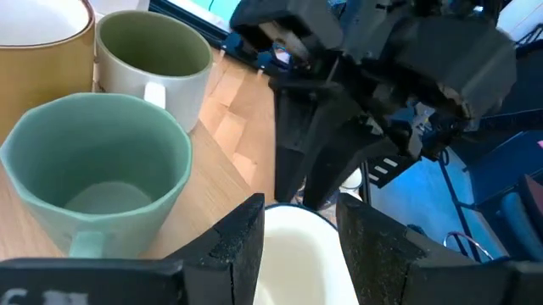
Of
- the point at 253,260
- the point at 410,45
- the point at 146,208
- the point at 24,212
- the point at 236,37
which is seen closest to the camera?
the point at 253,260

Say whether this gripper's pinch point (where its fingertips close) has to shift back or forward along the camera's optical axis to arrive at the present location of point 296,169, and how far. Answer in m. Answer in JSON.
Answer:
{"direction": "forward", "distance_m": 0.071}

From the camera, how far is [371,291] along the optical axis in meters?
0.076

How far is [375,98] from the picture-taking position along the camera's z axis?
18.0 cm

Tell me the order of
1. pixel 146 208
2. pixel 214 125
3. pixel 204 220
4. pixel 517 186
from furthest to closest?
1. pixel 517 186
2. pixel 214 125
3. pixel 204 220
4. pixel 146 208

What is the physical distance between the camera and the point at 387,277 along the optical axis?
0.221ft

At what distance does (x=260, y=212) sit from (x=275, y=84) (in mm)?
119

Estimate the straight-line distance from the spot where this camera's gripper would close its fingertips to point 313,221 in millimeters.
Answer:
86

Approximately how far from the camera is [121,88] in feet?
0.723

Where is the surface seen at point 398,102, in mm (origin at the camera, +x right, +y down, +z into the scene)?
(85, -36, 186)

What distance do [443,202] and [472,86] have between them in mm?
2633

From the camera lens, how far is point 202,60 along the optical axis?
27.7cm

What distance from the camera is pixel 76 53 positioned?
16.7 cm

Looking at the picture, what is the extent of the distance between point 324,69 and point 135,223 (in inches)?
5.30

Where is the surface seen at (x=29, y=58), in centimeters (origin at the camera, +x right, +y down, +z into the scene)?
(-13.2, -5.3, 14.7)

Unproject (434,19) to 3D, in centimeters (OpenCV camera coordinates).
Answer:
(9.4, -8.0, 15.9)

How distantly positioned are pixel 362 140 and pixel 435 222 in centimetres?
231.6

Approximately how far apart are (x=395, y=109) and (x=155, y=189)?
7.68 inches

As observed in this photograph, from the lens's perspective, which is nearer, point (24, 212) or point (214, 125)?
point (24, 212)

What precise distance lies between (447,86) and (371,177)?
32.74 inches

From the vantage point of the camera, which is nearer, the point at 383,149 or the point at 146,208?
the point at 146,208

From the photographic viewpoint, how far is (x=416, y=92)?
0.565 feet

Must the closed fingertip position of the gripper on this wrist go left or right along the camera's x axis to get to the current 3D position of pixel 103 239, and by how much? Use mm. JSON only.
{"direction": "left", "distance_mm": 97}

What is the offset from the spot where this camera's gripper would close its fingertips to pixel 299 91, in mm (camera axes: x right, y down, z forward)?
(6, -59, 64)

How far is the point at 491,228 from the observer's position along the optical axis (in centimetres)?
235.2

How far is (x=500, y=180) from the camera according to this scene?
7.838ft

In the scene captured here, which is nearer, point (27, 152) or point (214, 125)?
point (27, 152)
